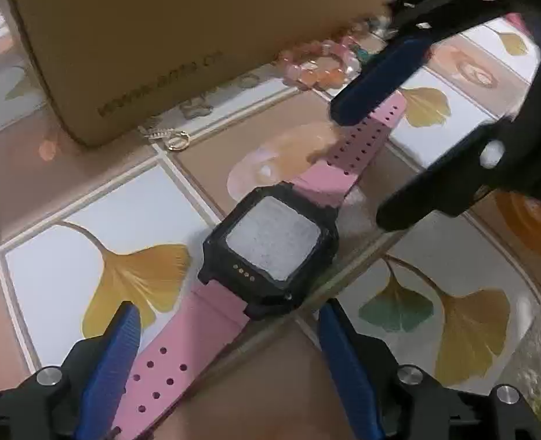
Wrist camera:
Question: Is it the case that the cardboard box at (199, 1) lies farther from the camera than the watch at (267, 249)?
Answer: yep

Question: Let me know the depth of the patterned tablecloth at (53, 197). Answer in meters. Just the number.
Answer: 0.156

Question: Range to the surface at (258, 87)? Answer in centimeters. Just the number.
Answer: 20.9

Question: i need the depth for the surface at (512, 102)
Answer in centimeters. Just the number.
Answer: 22.5

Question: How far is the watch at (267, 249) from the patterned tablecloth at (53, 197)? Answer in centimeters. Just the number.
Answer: 11.3

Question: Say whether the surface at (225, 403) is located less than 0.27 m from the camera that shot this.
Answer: yep

